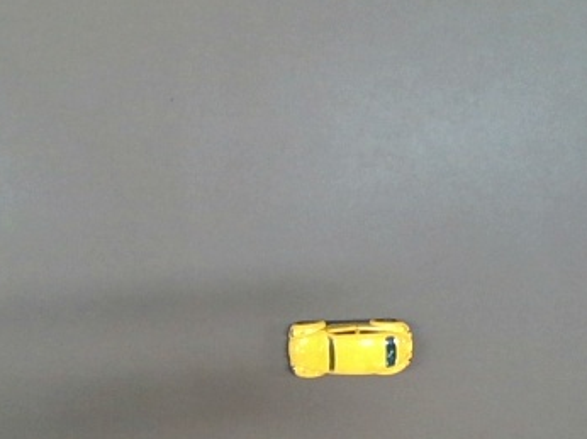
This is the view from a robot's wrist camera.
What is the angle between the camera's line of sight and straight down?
about 5°
